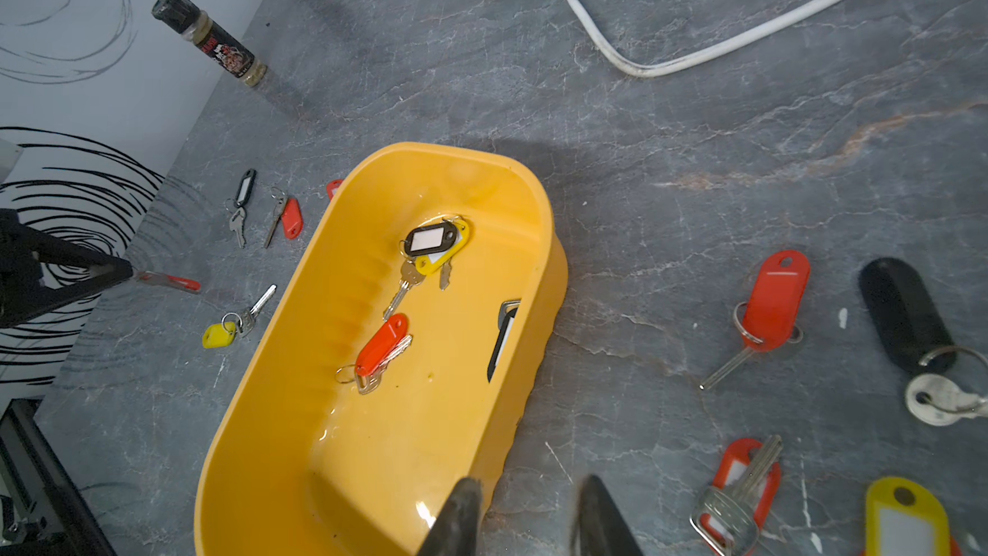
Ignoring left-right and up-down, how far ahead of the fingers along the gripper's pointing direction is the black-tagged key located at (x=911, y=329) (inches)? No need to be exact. 3 inches
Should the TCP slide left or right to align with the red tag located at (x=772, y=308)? right
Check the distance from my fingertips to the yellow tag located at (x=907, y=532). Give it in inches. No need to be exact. 6 inches
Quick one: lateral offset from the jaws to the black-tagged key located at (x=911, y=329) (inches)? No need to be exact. right by 6 inches
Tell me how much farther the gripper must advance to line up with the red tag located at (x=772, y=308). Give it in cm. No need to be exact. 9 centimeters
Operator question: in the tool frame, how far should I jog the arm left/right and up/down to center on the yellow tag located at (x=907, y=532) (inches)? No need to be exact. right by 6 inches and down by 2 inches
